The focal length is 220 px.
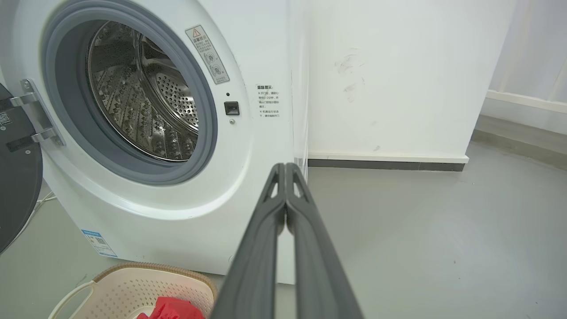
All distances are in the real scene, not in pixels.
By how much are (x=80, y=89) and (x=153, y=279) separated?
0.446 meters

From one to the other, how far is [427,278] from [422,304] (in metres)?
0.081

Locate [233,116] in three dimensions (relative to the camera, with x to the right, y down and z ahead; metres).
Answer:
(-0.080, -0.065, 0.358)

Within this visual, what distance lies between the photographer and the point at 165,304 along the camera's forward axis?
463 millimetres

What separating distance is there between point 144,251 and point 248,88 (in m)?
0.558

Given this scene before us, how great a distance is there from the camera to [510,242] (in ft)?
2.078

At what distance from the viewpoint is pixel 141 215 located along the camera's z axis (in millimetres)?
501

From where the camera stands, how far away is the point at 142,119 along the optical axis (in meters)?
0.734

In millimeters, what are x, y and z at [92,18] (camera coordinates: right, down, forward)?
(-285, -208, 314)

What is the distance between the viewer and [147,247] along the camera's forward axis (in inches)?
22.46

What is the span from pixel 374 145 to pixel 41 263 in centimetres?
128.7

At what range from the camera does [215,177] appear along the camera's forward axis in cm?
43.1

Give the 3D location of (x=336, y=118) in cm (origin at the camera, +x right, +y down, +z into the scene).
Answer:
(23.3, -16.6, 93.9)

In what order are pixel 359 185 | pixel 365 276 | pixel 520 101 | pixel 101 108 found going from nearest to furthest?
pixel 101 108 → pixel 365 276 → pixel 359 185 → pixel 520 101

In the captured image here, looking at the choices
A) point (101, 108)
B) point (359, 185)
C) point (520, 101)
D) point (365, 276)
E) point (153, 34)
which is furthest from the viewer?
point (520, 101)

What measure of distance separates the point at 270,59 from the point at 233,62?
6.0cm

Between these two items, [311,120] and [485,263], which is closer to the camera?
[485,263]

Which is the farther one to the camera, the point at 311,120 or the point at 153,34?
the point at 311,120

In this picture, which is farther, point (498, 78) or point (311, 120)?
point (498, 78)

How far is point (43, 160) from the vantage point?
1.516 ft

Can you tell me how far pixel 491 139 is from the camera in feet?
3.833

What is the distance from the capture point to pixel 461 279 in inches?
21.74

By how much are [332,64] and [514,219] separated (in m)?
0.842
